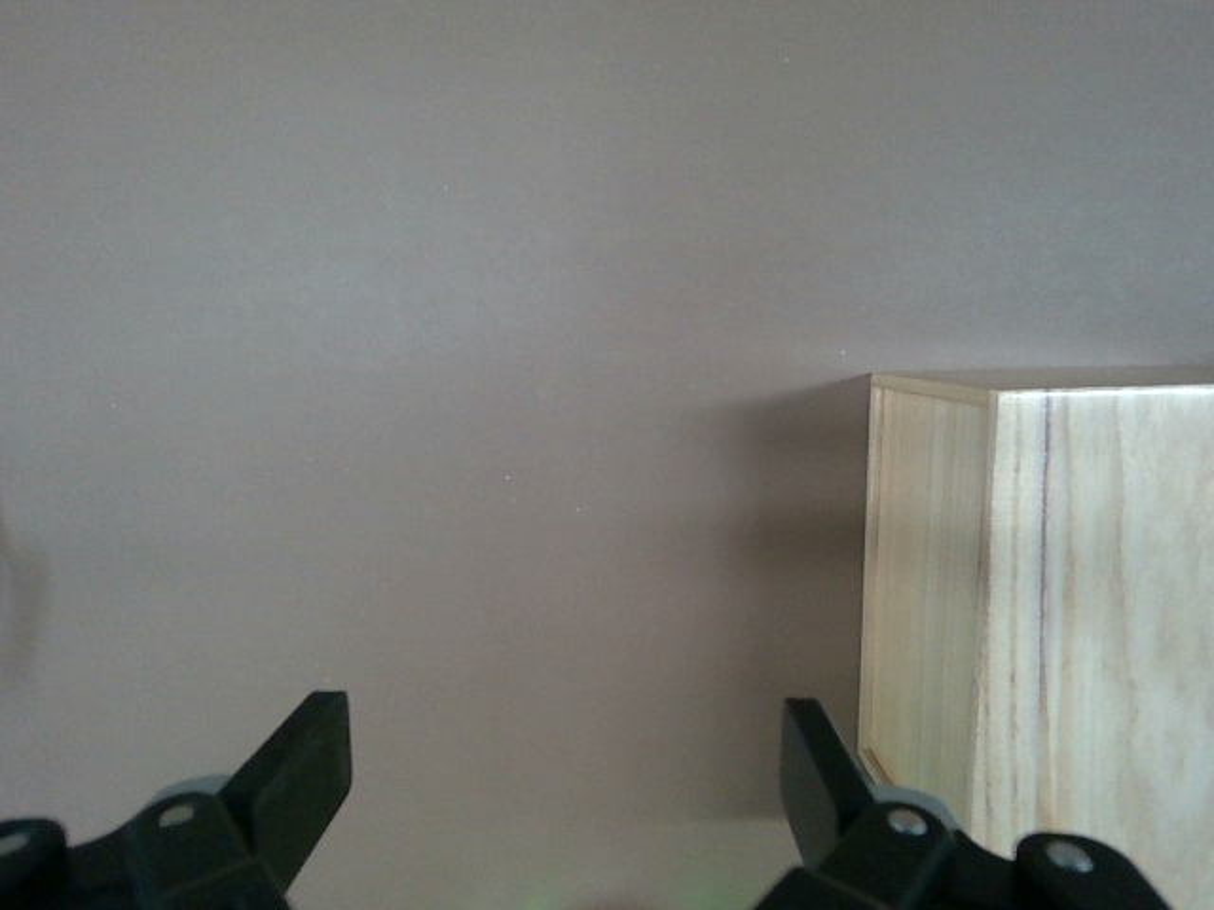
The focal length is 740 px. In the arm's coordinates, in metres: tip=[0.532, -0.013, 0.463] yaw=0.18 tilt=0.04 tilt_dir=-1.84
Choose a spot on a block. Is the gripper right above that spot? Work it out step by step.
Block: pixel (1038, 655)
Where the gripper would land: (610, 469)
Gap right in the picture ~ 0.254 m
Gap up in the picture ~ -0.086 m
Picture right, in the arm's axes = (cos(yaw), sin(yaw)) = (cos(0.18), sin(0.18)) = (0.984, 0.179)
Picture up, in the arm's axes = (-sin(yaw), cos(yaw)) = (-0.179, 0.984)
Move = gap right * picture right + gap up * picture up = 0.254 * (0.984, 0.179) + (-0.086) * (-0.179, 0.984) = (0.265, -0.039) m
Goal = tip + move = (0.532, -0.013) + (0.265, -0.039) = (0.797, -0.052) m
Distance to move = sqrt(0.265**2 + (-0.039)**2) = 0.268 m
Lined up (within 0.02 m)? 0.268 >= 0.02, so no
